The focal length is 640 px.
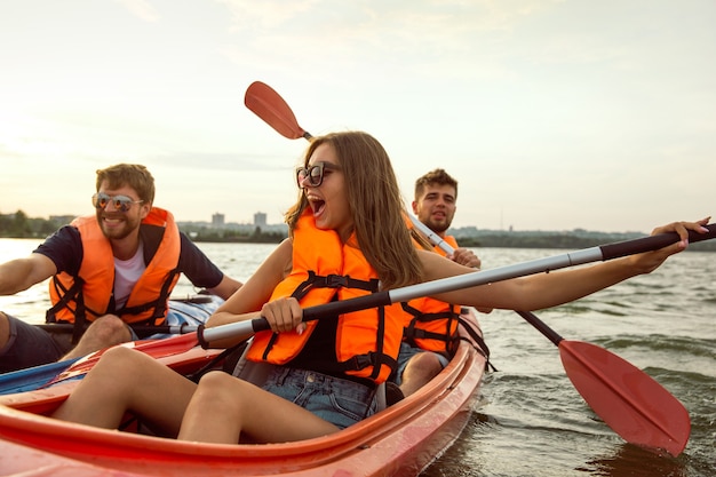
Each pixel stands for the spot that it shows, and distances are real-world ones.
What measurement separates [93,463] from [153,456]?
16cm

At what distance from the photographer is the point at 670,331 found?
30.0 feet

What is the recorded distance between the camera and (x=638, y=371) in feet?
12.2

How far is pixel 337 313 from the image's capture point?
2.33 meters

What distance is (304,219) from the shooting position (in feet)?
8.50

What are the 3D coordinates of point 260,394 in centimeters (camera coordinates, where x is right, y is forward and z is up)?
(-32, 207, -51)

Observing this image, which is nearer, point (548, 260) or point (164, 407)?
point (164, 407)

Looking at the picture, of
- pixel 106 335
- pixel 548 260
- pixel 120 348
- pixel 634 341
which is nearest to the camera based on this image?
pixel 120 348

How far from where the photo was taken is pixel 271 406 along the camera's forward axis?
6.88 feet

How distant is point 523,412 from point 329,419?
2913 mm

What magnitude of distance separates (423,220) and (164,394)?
3.24m

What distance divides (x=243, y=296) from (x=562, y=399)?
3.55 metres

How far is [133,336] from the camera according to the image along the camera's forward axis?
4098 mm

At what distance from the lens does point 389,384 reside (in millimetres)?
2662

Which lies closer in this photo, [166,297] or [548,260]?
[548,260]

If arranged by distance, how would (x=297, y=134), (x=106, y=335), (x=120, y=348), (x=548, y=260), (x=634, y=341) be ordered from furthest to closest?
(x=634, y=341) → (x=297, y=134) → (x=106, y=335) → (x=548, y=260) → (x=120, y=348)

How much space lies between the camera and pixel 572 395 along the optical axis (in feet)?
17.5

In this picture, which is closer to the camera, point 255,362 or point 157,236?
point 255,362

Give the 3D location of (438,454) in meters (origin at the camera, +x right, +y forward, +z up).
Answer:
(0.41, 3.22, -1.09)

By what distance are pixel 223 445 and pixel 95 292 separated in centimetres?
273

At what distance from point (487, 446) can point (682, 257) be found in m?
54.8

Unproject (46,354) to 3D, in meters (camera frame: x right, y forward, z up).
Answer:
(-1.93, 3.94, -0.72)

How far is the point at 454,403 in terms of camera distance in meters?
3.32
